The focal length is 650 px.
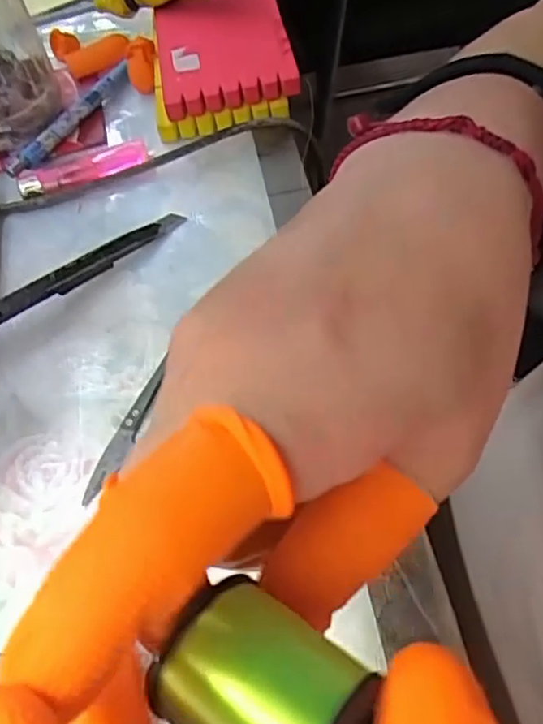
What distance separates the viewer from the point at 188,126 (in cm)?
39.0

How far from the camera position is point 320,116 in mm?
914

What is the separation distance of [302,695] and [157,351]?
0.222 m

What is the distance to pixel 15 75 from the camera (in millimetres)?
367

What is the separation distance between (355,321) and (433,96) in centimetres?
13.2

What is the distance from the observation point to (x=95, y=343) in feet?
1.029

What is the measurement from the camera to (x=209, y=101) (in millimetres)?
380

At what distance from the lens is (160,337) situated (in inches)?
12.34

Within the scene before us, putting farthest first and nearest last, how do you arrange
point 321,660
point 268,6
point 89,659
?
point 268,6 → point 321,660 → point 89,659

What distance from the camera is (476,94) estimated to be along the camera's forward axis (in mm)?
206

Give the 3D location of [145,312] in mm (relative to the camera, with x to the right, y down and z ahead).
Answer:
(-63, -25, 323)

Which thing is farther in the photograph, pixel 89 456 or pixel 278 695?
pixel 89 456

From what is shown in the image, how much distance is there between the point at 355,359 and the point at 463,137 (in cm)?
7.6

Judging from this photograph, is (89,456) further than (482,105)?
Yes

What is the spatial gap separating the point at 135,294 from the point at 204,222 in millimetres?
58

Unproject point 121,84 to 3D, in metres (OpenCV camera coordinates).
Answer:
(-0.101, -0.187, 0.426)

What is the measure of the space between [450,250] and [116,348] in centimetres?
21.4

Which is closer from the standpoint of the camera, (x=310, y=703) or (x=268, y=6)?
(x=310, y=703)

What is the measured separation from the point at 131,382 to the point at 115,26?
298 mm

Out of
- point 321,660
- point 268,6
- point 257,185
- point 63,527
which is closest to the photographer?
point 321,660

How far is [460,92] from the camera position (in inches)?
8.20

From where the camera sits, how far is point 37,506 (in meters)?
0.271

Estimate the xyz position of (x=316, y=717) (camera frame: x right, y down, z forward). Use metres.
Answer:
(0.007, 0.053, 0.099)
